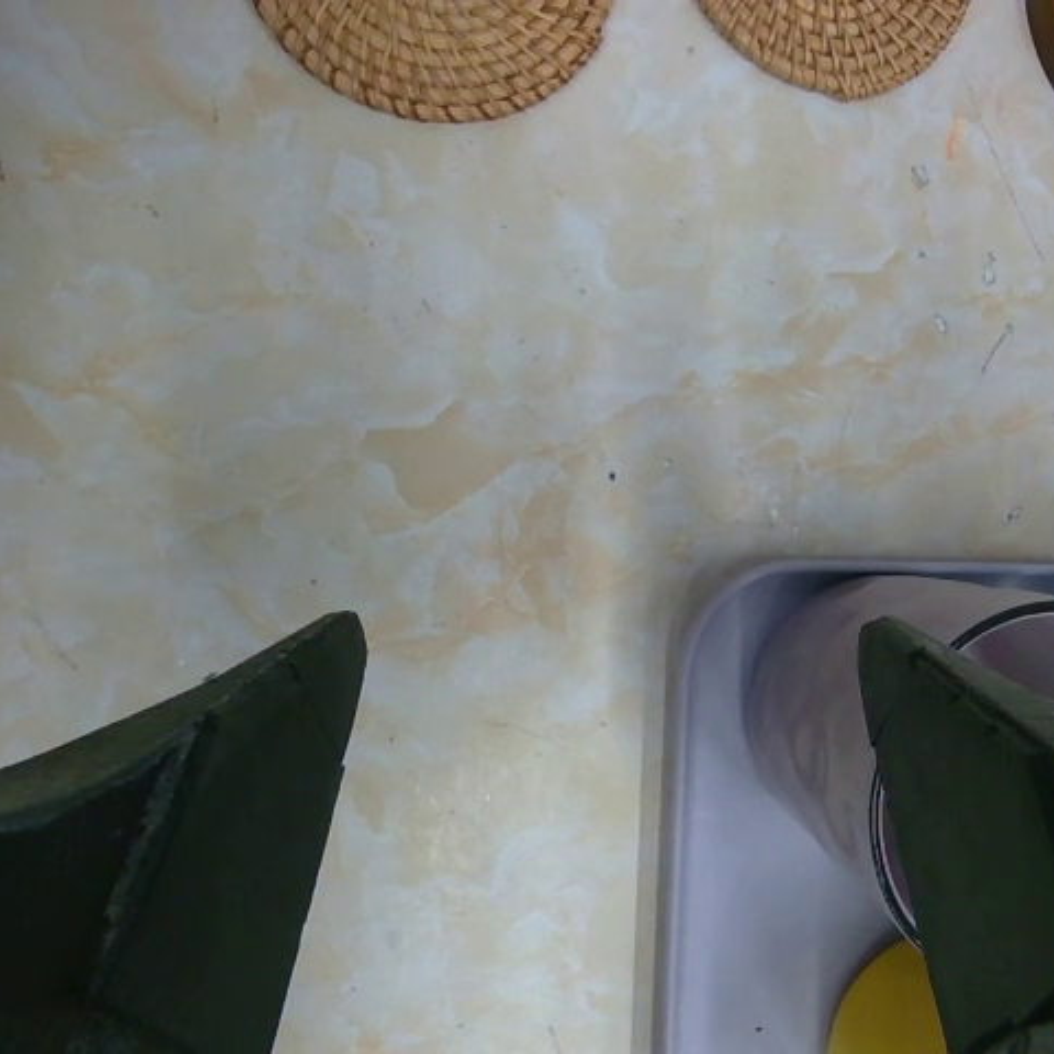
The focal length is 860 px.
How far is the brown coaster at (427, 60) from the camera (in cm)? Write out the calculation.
Physical size ≈ 7.8 cm
Edge pixels: (301, 61), (585, 61)
Apparent size = 585 - 301 = 284 px
Depth = focal length * physical size / apparent size = 860 * 7.8 / 284 = 23.6 cm
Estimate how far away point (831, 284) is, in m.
0.268
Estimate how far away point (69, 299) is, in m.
0.226
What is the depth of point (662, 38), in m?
0.253
